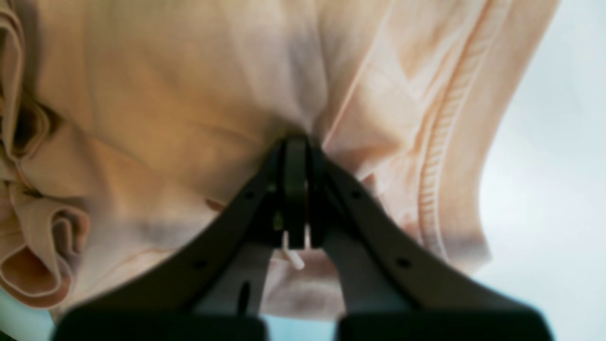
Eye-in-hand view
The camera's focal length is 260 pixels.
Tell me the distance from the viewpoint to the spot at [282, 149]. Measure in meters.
0.096 meters
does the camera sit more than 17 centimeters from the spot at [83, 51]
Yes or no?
no
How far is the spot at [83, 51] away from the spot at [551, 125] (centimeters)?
17.1 centimeters
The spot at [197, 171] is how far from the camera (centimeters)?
10.8 centimeters
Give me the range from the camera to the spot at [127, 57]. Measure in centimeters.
8.9 centimeters
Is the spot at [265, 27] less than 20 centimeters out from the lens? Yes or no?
yes
